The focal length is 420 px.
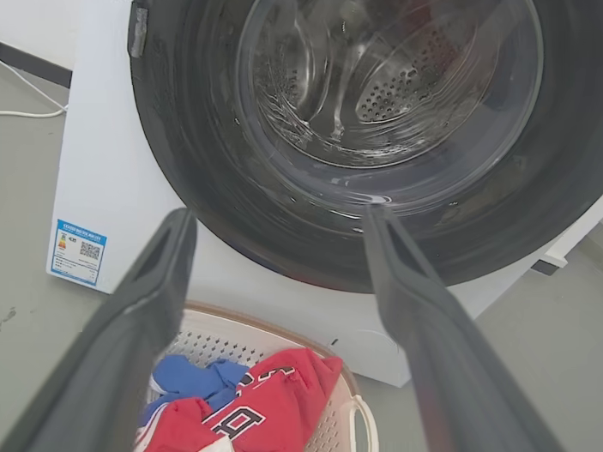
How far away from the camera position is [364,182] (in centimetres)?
53.3

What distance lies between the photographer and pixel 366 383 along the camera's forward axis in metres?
0.761

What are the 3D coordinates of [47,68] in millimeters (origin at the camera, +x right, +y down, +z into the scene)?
(-657, -406, 1033)

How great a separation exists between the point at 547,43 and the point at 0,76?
1167 mm

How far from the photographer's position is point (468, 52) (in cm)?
42.4

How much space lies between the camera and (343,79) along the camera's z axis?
46.7cm

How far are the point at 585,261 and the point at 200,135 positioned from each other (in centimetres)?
162.9

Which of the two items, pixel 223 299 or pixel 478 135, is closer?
pixel 478 135

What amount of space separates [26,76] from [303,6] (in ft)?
3.116

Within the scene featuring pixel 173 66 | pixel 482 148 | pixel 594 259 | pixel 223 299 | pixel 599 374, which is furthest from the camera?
pixel 594 259

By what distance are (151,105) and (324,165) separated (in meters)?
0.222

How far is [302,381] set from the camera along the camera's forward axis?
54.6cm

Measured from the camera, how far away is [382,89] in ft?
1.551

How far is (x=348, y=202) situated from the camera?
0.514 m

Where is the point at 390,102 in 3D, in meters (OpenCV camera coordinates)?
(0.104, -0.145, 0.485)

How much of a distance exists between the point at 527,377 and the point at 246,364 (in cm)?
68.0

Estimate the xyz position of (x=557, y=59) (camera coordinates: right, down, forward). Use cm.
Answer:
(23.4, -15.2, 37.0)

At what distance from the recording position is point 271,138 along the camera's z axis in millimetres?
497

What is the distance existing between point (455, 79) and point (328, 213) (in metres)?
0.207

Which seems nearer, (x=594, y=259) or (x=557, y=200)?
(x=557, y=200)

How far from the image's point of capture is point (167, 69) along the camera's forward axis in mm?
393

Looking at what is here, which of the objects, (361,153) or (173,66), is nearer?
(173,66)

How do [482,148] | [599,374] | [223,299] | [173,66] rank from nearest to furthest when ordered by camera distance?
[173,66] < [482,148] < [223,299] < [599,374]
